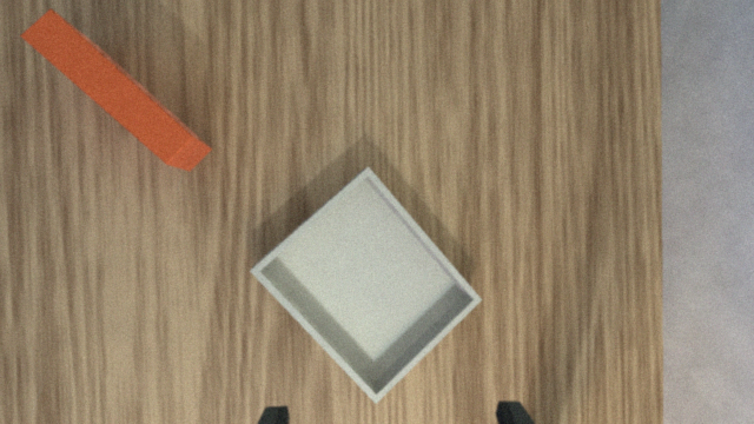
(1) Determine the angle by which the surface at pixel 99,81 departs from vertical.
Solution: ~90°
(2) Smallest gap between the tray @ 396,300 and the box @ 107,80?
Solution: ~103 millimeters
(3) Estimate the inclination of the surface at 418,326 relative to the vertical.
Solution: ~89°
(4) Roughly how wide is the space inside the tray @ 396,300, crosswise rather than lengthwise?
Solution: ~129 millimeters
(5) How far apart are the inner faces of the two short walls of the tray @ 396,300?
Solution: ~159 millimeters
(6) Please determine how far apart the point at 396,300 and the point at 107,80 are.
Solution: ~305 millimeters
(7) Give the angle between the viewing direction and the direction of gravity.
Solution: ~11°
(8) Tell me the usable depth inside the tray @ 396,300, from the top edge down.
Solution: ~24 millimeters
